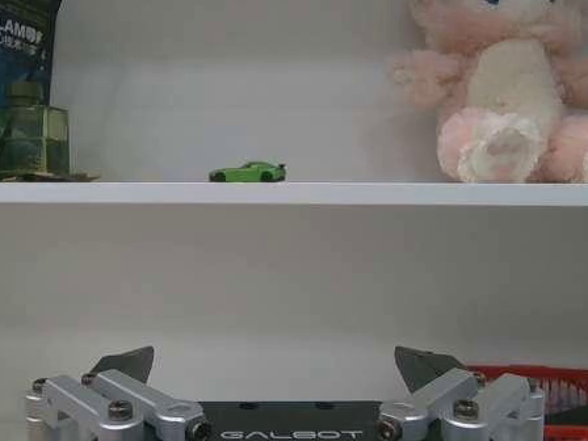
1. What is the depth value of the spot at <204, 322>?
69.8 centimetres
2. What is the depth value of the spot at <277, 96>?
67.8 centimetres
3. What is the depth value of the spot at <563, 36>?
57.2 centimetres
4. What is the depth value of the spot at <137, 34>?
67.8 centimetres
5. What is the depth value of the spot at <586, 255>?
68.2 centimetres
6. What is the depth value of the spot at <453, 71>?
57.0 centimetres
